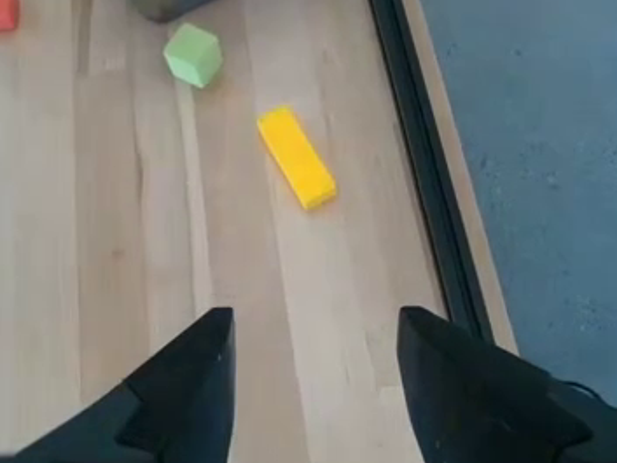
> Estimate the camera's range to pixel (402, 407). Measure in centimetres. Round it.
35 centimetres
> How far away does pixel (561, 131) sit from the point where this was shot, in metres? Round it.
1.24 metres
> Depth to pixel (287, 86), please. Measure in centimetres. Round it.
43 centimetres
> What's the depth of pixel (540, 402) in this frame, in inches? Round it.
3 inches
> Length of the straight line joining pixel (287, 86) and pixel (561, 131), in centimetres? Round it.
98 centimetres
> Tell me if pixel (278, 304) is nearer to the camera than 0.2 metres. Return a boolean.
False
